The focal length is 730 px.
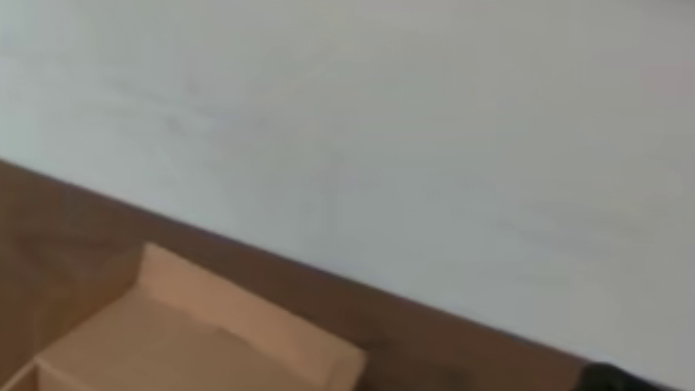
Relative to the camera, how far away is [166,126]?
701 millimetres

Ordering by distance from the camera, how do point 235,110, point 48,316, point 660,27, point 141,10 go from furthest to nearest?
point 235,110 → point 141,10 → point 660,27 → point 48,316

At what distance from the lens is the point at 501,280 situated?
728 mm

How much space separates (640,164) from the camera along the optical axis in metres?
0.64

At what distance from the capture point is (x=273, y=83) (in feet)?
2.15

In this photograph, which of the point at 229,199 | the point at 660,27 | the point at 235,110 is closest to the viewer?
the point at 660,27

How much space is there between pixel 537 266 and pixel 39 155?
51.9cm

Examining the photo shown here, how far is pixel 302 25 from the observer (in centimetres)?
61.9

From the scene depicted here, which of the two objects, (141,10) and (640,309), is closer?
(141,10)

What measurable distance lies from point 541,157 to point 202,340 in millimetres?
323

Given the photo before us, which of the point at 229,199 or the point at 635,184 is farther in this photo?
the point at 229,199

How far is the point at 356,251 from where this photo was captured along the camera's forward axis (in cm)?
74.3

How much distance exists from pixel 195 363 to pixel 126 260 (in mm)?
99

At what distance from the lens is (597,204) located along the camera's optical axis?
0.67 m

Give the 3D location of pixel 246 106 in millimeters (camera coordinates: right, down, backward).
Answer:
(-95, -84, -672)

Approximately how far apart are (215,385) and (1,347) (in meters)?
0.21

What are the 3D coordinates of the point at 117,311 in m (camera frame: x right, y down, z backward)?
(-0.178, 0.090, -0.544)

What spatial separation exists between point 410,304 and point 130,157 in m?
0.32

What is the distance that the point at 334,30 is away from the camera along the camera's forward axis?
61.7 centimetres

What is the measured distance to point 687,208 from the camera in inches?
25.81

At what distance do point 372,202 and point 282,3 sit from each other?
0.21 m

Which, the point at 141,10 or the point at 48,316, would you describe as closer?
the point at 48,316

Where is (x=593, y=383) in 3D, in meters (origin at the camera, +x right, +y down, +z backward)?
(0.030, 0.023, -0.099)
